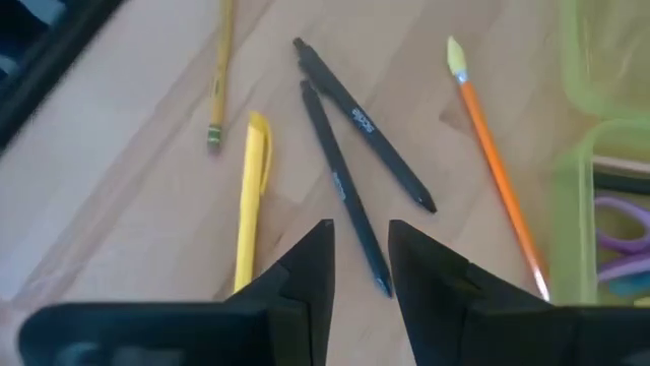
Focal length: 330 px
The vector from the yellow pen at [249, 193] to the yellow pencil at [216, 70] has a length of 0.088 m.
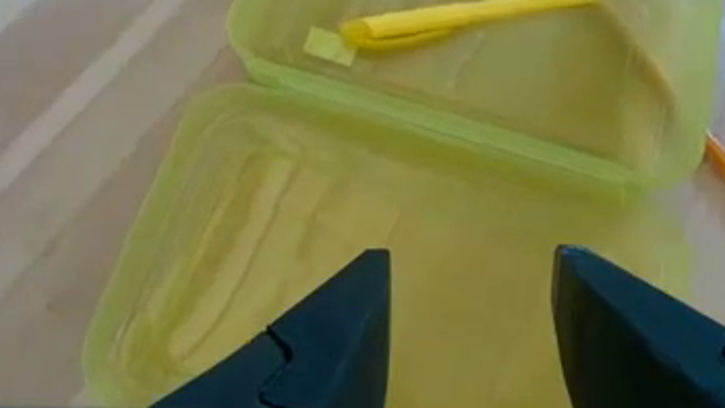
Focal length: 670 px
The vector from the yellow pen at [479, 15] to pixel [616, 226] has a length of 0.125 m.
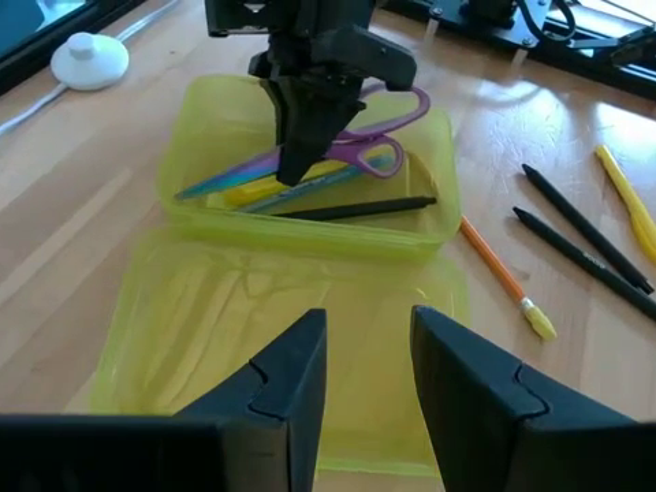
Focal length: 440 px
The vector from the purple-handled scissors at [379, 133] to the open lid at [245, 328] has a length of 0.189 m.
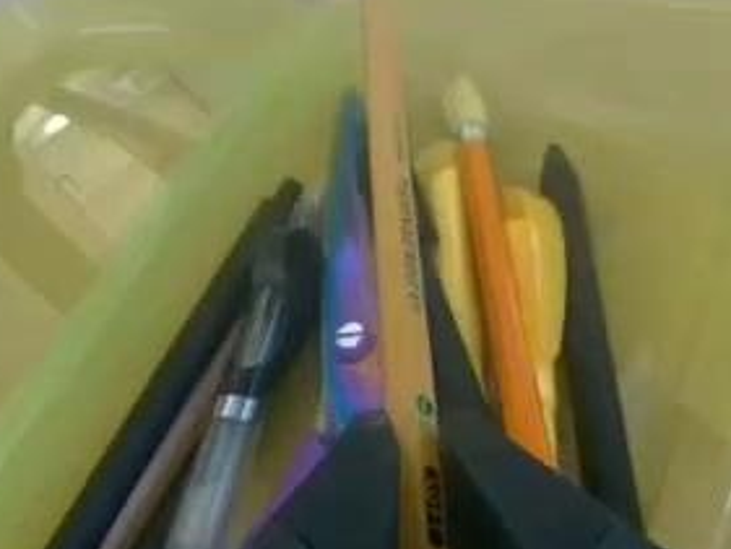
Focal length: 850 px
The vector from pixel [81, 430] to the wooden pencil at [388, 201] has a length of 0.105 m.
